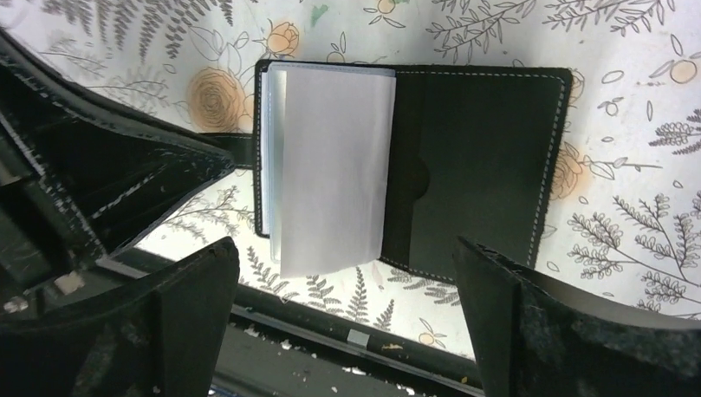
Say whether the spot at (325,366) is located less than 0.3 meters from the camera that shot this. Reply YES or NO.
YES
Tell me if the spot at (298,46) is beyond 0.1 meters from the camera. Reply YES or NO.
YES
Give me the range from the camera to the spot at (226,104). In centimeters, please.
Roughly 22.0 centimeters.
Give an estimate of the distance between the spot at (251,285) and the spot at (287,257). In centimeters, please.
The distance is about 8.3 centimeters.
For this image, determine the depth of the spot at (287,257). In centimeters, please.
Close to 17.8 centimeters.
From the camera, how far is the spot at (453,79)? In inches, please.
Depth: 6.5 inches.
